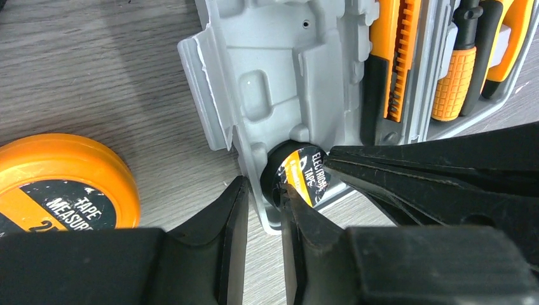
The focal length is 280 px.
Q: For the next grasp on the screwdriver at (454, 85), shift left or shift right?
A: right
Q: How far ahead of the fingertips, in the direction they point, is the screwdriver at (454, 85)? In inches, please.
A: 3.1 in
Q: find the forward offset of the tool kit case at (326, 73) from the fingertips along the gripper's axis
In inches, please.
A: 1.5 in
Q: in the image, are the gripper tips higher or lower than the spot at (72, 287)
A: higher
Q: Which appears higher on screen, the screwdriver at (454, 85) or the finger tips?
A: the screwdriver at (454, 85)
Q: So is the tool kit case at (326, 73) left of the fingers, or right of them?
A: right
